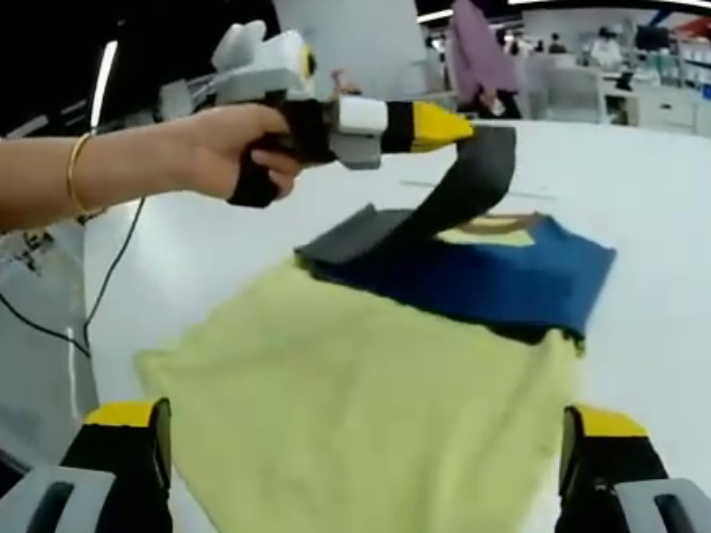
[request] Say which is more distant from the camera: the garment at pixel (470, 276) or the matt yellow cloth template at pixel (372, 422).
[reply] the garment
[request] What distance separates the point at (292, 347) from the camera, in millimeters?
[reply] about 292 mm
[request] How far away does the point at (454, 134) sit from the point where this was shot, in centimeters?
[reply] about 21.5 cm
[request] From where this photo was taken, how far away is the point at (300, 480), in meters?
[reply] about 0.181 m
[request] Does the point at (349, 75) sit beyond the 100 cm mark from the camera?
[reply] yes
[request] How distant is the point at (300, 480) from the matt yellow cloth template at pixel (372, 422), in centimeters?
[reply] about 6.0 cm
